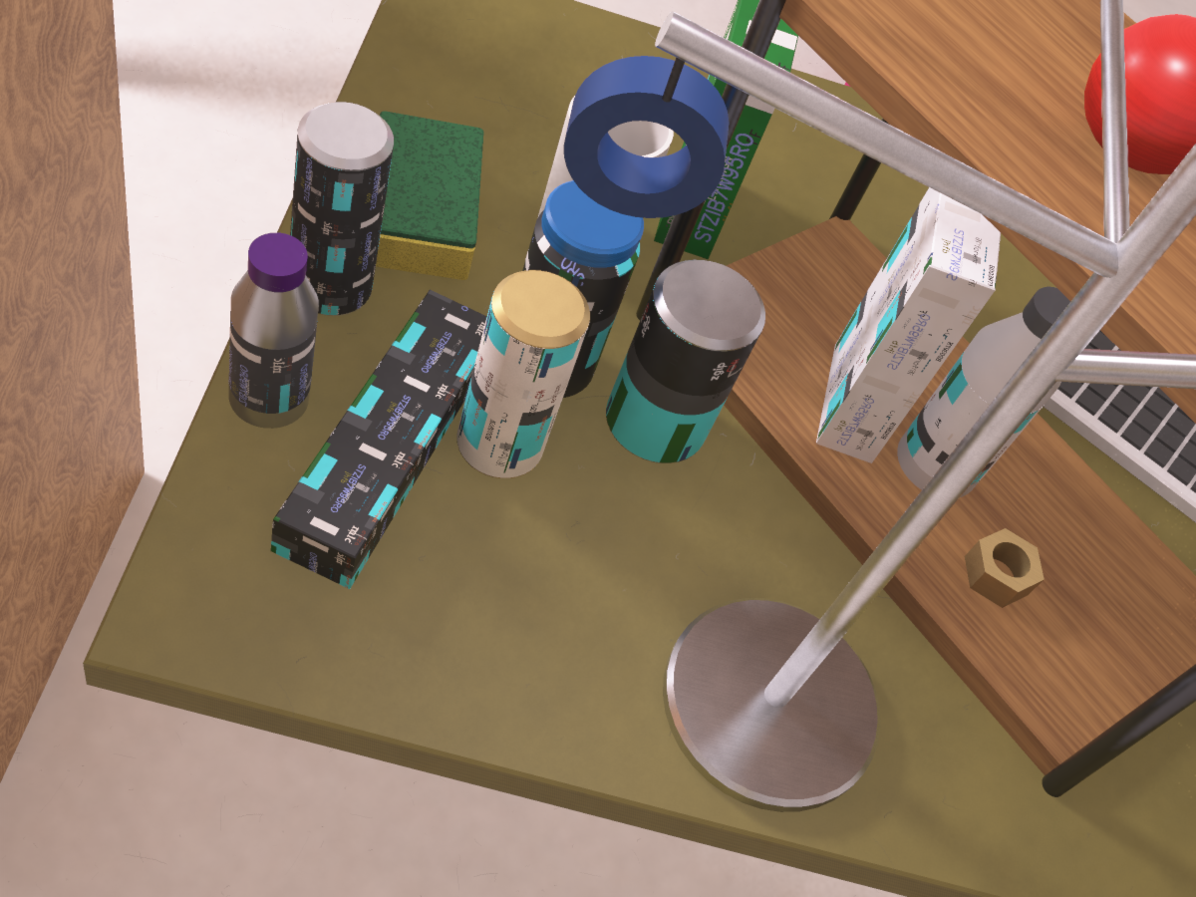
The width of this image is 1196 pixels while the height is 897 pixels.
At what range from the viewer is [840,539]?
33.05 inches

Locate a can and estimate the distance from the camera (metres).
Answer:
[684,360], 0.756 metres

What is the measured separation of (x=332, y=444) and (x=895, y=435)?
0.363m

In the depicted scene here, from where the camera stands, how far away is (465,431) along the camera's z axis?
2.583 feet

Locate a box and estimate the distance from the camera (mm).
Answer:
(381, 444), 758 mm

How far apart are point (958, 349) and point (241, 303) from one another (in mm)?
489

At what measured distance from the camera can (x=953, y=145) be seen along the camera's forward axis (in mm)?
649

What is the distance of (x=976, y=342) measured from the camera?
78.2 centimetres

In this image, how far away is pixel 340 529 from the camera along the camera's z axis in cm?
72.1

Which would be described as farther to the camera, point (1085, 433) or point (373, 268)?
point (1085, 433)

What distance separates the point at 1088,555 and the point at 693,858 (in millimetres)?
926

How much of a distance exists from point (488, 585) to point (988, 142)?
0.355m

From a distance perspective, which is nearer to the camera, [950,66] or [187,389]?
[950,66]

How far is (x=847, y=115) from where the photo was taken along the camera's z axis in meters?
0.430

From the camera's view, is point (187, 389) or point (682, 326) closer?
point (682, 326)

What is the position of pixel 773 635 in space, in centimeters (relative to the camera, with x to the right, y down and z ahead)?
(10.1, 10.7, 77.3)

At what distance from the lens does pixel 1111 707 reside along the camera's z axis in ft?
2.608

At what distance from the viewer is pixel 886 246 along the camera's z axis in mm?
1003

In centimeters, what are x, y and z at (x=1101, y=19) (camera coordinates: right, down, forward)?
(19.9, -17.0, 53.4)
